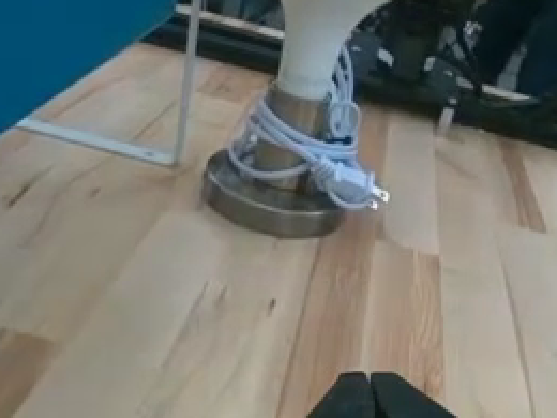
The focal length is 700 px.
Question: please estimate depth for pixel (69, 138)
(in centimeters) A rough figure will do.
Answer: 50 centimeters

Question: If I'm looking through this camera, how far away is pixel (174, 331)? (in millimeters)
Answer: 336 millimeters

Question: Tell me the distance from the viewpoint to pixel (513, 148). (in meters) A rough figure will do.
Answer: 0.69 meters

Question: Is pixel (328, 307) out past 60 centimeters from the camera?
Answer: nope

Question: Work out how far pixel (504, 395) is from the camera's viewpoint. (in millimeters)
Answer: 339 millimeters

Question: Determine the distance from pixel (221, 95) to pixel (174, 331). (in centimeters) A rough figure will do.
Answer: 35 centimeters

